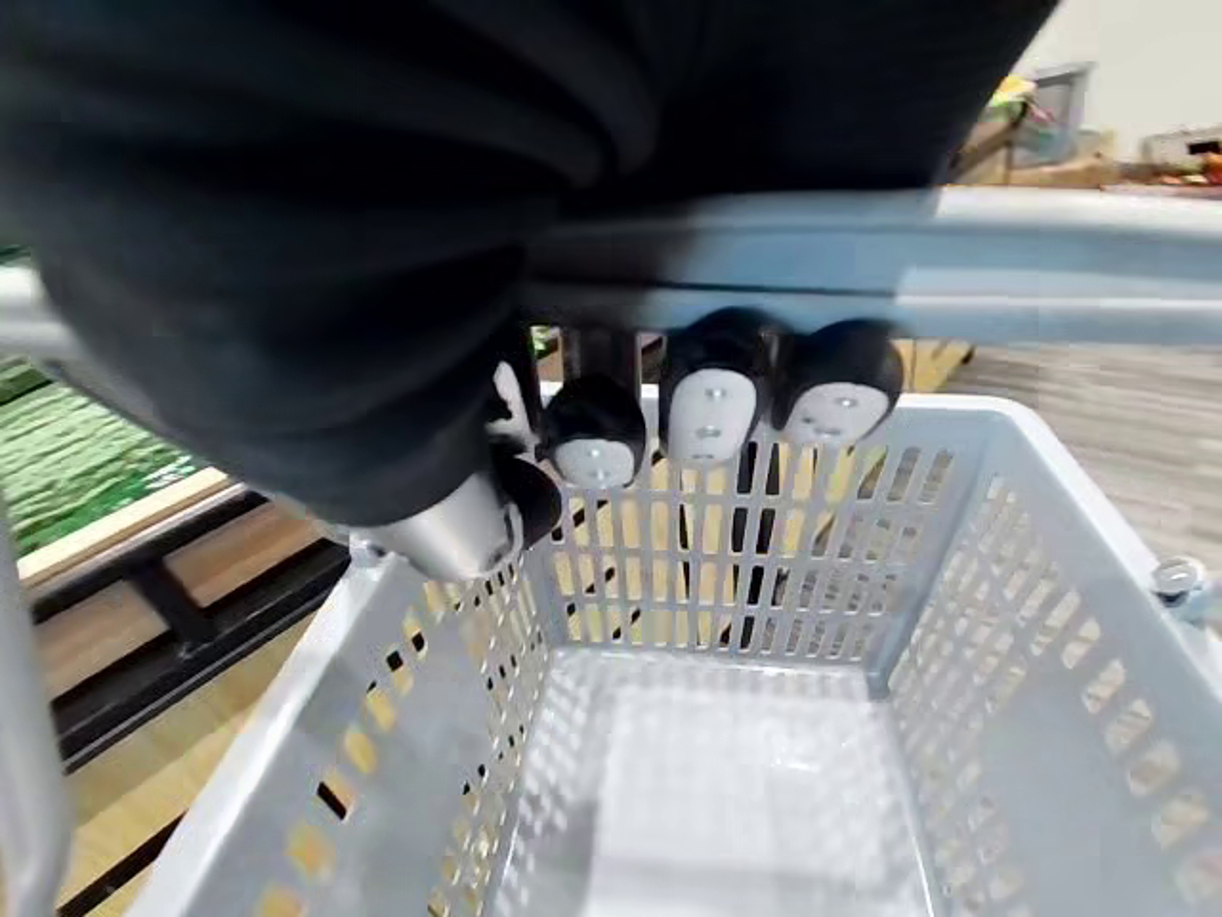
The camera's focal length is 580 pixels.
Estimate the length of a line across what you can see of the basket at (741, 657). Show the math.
True size ≈ 24.1 cm
Opposite edges: (291, 657), (1201, 657)
Apparent size = 1201 − 291 = 910 px
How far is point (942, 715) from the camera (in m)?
0.283
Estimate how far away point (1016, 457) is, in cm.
23.8
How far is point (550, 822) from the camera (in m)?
0.313
